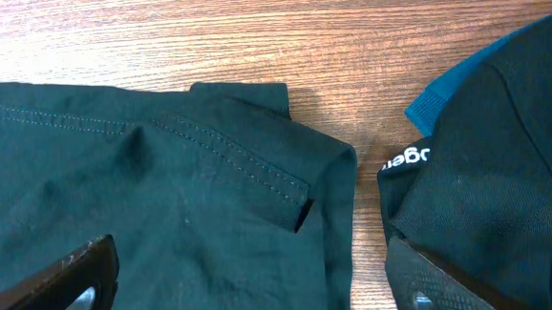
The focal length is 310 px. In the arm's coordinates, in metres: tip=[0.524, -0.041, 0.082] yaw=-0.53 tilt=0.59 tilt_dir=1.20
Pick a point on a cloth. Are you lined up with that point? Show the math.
Cloth: at (53, 169)
Spot straight below the gripper: (274, 222)
Offset right in the image: about -0.139 m
Offset up in the image: about 0.030 m
Image right, in the arm's axes = (cos(yaw), sin(yaw)) = (cos(-0.53), sin(-0.53)) = (0.863, -0.506)
Image up, in the arm's axes = (-sin(yaw), cos(yaw)) = (0.506, 0.863)
Move = offset right * image right + offset up * image up = -0.139 * (0.863, -0.506) + 0.030 * (0.506, 0.863) = (-0.105, 0.096) m
Goal = tip + move = (0.524, -0.041) + (-0.105, 0.096) = (0.419, 0.055) m
Length of the move = sqrt((-0.105)^2 + 0.096^2) = 0.142 m
Lined up (within 0.02 m)? 0.142 >= 0.02, so no
